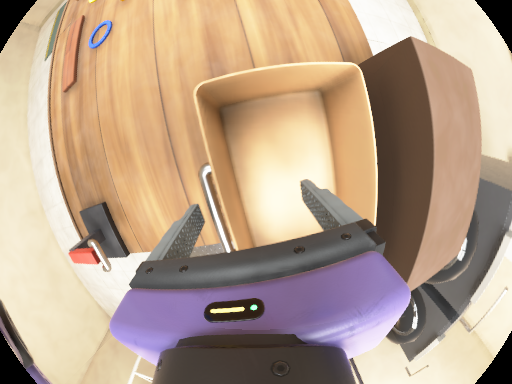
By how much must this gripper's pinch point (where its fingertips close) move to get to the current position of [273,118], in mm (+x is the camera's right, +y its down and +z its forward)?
(28, -103, 20)

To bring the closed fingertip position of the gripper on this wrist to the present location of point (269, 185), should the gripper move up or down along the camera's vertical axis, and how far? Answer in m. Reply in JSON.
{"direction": "up", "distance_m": 0.020}

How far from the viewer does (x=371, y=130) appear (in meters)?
0.120

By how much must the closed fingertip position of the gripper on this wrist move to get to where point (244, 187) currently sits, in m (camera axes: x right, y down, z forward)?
(-0.009, -0.017, 0.046)

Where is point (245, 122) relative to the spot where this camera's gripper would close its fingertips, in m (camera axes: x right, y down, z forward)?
(-0.007, -0.098, 0.021)

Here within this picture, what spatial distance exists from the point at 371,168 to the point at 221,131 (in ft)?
0.533

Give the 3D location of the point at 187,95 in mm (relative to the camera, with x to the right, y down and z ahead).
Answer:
(-96, -135, 206)

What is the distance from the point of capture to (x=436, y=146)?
0.279ft

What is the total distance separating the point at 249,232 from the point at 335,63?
226 millimetres

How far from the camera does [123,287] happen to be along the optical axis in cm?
139.7

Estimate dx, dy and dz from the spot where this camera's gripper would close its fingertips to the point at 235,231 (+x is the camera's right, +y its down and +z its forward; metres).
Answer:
(-0.012, 0.024, -0.032)

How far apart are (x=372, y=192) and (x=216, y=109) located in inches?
7.37

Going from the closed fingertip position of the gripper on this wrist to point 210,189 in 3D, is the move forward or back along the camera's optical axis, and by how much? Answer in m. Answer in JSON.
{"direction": "back", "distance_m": 0.022}

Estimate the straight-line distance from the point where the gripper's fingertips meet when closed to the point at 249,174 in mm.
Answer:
53

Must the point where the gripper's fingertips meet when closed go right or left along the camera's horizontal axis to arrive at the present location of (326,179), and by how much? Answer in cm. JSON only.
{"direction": "right", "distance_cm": 10.4}

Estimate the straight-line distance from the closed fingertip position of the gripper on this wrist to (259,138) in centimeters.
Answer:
8.3

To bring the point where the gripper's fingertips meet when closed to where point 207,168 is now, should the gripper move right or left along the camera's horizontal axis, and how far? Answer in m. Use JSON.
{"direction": "left", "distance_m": 0.039}

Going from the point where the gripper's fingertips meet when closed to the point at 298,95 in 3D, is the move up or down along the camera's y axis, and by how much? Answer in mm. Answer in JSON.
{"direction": "up", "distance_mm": 134}

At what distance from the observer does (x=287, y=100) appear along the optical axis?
19.9 cm

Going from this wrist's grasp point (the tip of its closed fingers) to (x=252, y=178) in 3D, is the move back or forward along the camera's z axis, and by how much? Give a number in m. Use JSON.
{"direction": "forward", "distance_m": 0.043}
